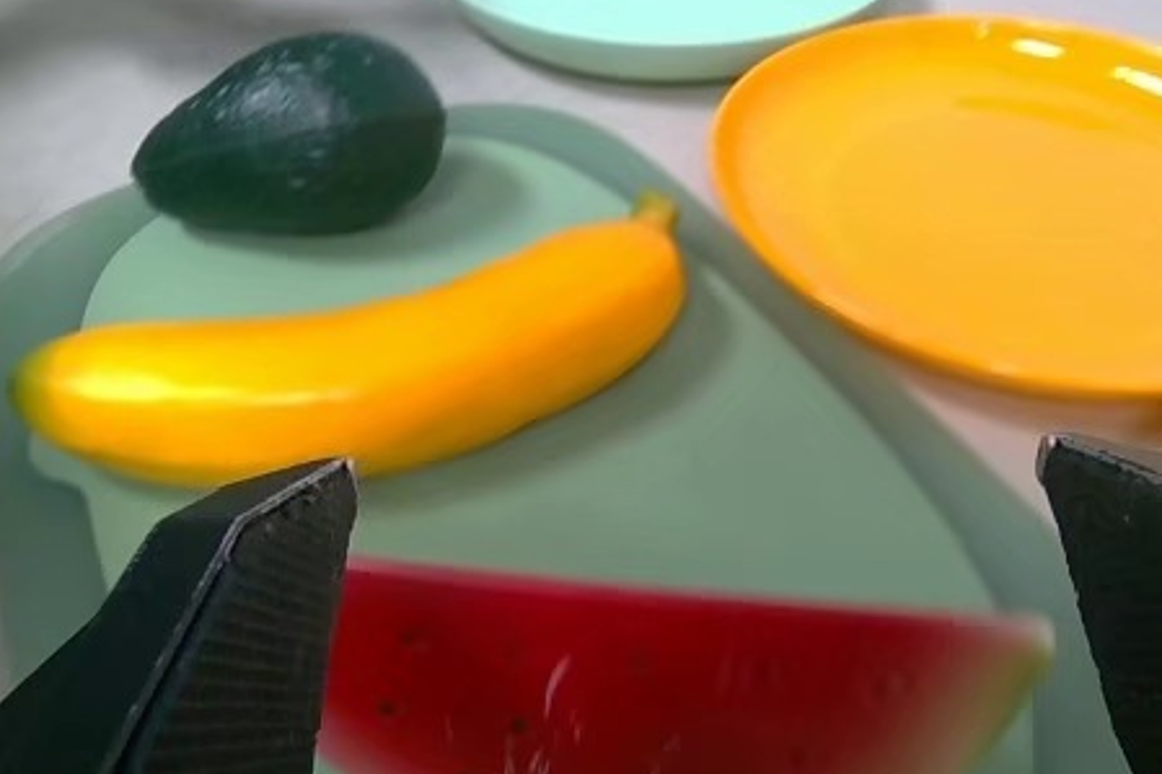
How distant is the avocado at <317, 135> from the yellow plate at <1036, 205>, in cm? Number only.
20.9
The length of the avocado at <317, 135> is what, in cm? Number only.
8.1
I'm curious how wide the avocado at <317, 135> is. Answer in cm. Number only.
5.2
